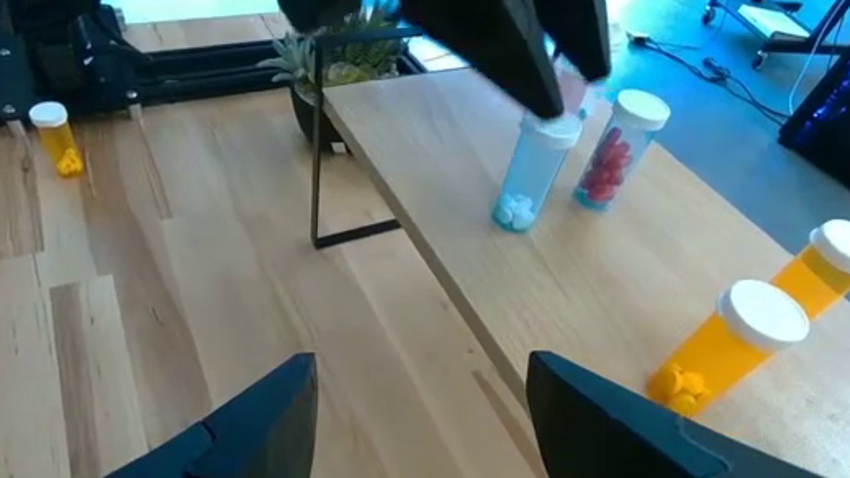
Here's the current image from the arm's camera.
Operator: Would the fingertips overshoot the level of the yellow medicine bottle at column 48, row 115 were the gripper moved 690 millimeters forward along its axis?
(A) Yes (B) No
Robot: A
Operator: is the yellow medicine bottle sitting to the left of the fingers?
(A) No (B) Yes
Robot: B
